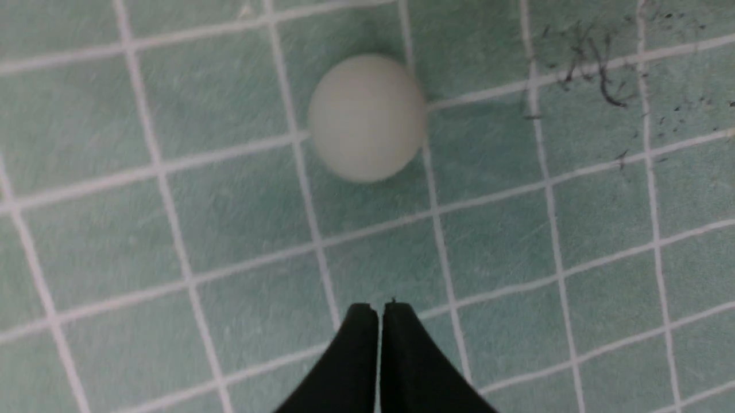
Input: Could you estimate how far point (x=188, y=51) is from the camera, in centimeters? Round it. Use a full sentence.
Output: The depth of point (x=188, y=51) is 18 cm.
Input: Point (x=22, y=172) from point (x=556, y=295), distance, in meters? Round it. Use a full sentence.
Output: The distance from point (x=22, y=172) to point (x=556, y=295) is 0.21 m.
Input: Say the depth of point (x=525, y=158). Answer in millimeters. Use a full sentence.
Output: The range from the camera to point (x=525, y=158) is 210 mm.
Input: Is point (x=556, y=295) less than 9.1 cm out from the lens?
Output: nope
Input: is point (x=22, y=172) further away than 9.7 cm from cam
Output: yep
